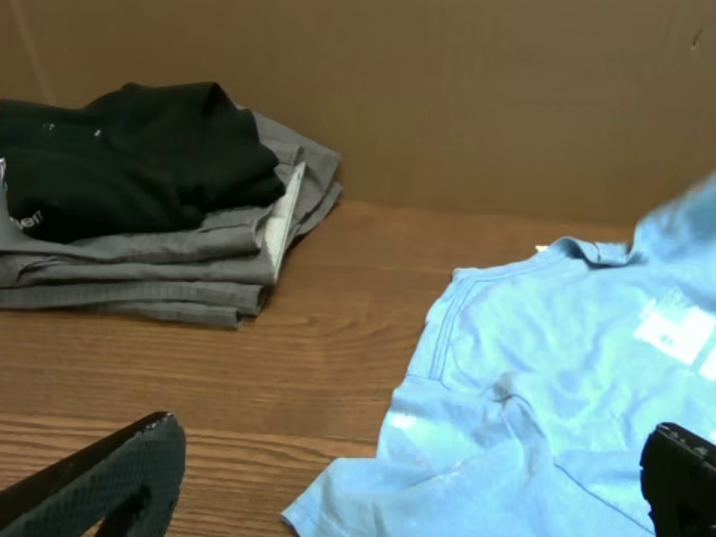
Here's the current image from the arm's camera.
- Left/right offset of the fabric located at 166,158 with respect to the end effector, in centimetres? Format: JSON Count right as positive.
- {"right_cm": -21.5}
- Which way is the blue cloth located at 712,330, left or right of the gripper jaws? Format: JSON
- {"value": "right"}
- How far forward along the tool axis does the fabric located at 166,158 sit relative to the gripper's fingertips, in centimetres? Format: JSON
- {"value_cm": 34.0}
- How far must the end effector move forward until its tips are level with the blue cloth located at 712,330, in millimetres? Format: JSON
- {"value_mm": 293}
